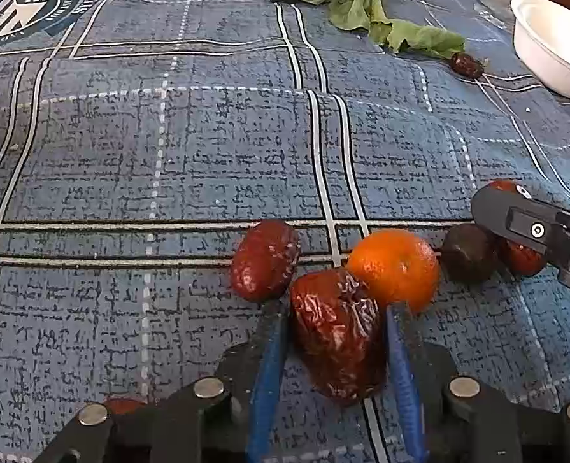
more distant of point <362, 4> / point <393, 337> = point <362, 4>
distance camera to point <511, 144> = 22.0 cm
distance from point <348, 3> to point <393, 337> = 28.4 cm
